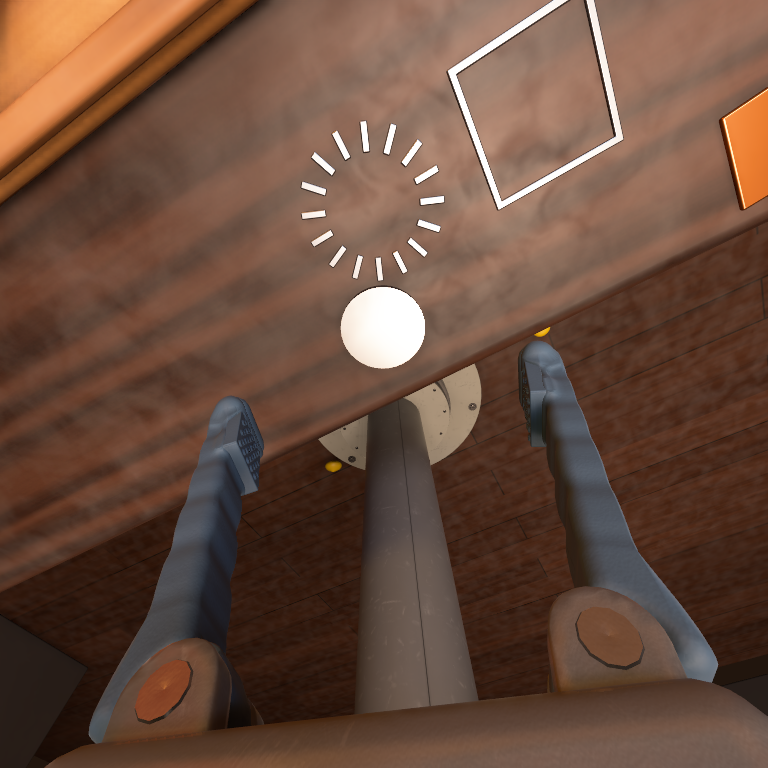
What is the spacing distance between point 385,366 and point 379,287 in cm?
6.4

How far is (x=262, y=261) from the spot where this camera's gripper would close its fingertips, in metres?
0.16

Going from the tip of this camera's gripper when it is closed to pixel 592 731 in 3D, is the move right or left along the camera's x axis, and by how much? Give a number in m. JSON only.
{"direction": "right", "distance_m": 0.024}

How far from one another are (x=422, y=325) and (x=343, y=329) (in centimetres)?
6.2

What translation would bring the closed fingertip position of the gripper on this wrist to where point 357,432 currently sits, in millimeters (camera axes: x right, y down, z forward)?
(-76, 132, 874)

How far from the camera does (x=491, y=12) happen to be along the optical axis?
0.21 metres

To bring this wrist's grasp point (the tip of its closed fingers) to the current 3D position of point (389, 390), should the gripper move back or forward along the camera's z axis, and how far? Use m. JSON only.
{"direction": "forward", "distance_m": 0.143}

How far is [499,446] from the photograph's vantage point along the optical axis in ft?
4.11

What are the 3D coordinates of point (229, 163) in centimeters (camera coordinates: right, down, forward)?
(-10.2, -14.6, 24.3)

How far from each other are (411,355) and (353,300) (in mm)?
64

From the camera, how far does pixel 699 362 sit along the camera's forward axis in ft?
3.69

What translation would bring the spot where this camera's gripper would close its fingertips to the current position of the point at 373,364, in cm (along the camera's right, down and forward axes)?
(-0.9, -2.3, 12.4)

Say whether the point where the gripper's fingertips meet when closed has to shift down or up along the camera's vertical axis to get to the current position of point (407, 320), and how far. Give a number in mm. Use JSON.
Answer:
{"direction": "up", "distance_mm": 56}

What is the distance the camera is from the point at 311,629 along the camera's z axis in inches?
66.37

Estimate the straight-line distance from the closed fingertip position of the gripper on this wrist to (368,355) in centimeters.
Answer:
12.4

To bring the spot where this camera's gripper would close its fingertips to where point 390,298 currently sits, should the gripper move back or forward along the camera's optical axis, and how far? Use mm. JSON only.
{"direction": "forward", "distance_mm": 100}

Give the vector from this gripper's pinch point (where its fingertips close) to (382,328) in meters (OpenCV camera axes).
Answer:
(-0.001, -0.050, 0.110)

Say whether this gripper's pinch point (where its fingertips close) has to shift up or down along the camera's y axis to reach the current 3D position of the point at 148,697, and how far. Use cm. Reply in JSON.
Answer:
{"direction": "down", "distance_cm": 4.8}

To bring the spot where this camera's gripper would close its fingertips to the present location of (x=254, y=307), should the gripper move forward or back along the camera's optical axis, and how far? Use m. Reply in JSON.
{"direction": "forward", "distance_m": 0.109}

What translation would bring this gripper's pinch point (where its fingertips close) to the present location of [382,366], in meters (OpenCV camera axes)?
(-0.001, -0.021, 0.125)
